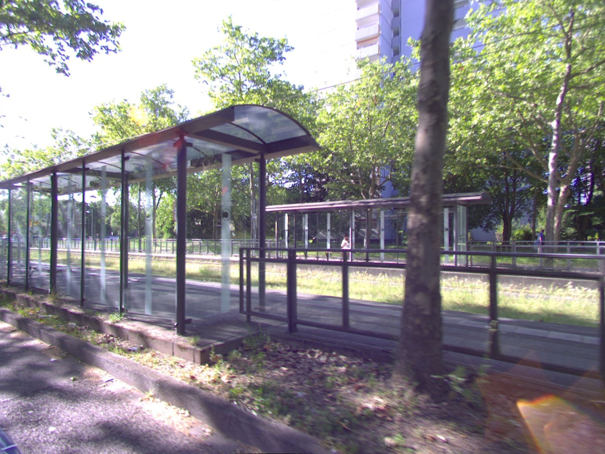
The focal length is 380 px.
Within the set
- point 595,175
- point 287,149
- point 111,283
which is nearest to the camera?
point 287,149

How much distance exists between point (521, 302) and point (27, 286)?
10.5m

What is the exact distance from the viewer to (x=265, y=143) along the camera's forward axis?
548cm

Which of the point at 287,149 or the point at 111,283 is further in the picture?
the point at 111,283

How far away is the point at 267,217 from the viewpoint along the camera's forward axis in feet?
17.9

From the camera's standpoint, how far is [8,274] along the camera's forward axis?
29.8 ft

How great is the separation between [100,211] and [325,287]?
6.04 m

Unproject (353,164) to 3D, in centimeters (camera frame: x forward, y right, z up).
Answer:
(2786, 369, 441)

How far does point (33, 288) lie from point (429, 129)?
28.7ft

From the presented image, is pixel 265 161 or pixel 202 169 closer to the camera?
pixel 265 161

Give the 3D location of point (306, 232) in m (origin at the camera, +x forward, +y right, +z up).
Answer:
(18.74, 0.18, -0.26)

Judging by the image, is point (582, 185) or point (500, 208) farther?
point (500, 208)

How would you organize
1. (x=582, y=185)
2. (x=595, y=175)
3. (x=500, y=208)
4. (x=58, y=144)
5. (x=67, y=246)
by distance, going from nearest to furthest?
(x=67, y=246) → (x=595, y=175) → (x=582, y=185) → (x=58, y=144) → (x=500, y=208)

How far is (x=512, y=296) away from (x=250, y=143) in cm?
639

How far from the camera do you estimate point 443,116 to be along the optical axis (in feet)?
9.21

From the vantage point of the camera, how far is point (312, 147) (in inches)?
209

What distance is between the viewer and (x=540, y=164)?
86.8 feet

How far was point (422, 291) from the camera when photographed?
8.83 metres

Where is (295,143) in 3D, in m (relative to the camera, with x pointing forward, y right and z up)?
(5.27, -0.10, 1.14)

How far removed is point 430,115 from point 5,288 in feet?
31.9

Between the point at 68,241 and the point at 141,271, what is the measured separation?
8.75 meters

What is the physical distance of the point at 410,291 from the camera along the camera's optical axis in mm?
9359

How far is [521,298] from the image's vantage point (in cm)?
803
